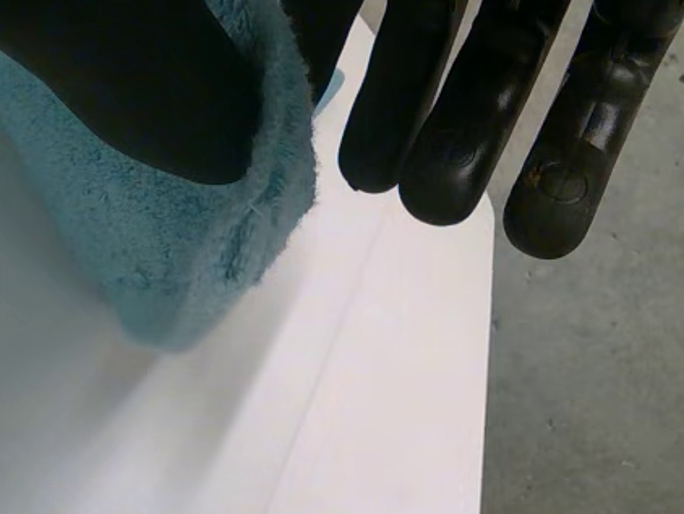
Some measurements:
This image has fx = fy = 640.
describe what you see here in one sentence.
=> a black robotic hand is holding a fuzzy teal cloth over a smooth white surface, with a grey floor off to the right.
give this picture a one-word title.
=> wiping
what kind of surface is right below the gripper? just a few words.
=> a smooth white tabletop
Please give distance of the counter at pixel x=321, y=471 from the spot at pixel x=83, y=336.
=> approx. 0.111 metres
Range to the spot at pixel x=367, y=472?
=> approx. 0.279 metres
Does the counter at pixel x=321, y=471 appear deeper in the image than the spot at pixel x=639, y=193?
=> no
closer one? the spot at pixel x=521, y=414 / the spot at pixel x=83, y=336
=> the spot at pixel x=83, y=336
